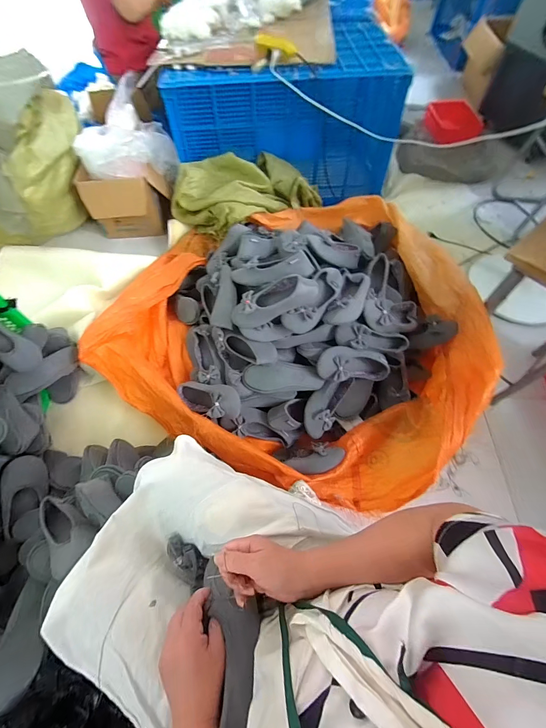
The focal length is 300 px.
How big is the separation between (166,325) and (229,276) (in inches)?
14.13

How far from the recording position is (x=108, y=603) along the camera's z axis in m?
0.440

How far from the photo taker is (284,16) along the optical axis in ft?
4.875

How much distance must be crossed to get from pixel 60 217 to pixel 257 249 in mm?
1110

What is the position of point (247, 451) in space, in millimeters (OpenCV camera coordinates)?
(-68, 234, 804)

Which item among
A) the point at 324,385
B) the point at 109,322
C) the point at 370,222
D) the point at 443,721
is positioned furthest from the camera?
the point at 370,222

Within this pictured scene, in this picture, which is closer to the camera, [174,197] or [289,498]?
[289,498]

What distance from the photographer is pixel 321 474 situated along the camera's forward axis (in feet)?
2.661

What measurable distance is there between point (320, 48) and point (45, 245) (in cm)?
151.4

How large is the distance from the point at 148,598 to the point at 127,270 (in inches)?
49.05

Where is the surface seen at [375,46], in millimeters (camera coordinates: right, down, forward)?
(471, -1464, 1384)

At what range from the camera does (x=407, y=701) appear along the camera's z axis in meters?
0.187

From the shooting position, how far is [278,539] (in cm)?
46.4

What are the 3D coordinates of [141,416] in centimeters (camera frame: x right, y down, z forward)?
(-46.7, 18.7, 106.8)

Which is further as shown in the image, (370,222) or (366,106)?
(366,106)

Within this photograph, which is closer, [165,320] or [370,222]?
[165,320]

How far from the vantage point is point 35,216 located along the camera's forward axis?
51.63 inches

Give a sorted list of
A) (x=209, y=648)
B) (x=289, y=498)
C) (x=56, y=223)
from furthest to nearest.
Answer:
1. (x=56, y=223)
2. (x=289, y=498)
3. (x=209, y=648)

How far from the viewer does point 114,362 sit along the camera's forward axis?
94.2cm

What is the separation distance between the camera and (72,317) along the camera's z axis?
118.3 cm

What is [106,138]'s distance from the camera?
123.0 centimetres

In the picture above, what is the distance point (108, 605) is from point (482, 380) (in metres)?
0.857

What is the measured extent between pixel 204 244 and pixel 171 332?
0.481 meters
